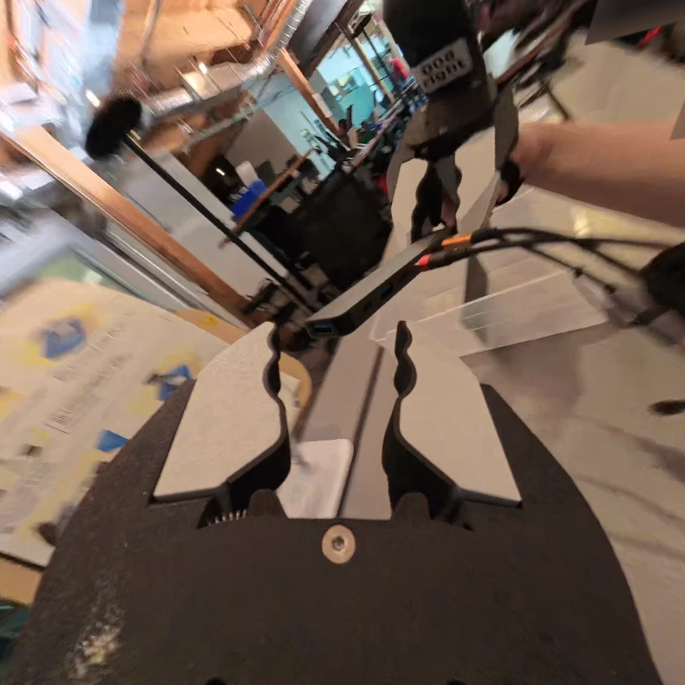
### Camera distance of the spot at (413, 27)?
19.1 cm

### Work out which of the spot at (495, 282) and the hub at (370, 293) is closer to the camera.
the hub at (370, 293)

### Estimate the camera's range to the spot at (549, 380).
33.1 cm

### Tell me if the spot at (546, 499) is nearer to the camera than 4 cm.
no

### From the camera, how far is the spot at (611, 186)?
26.0 cm

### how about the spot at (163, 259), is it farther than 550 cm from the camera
no

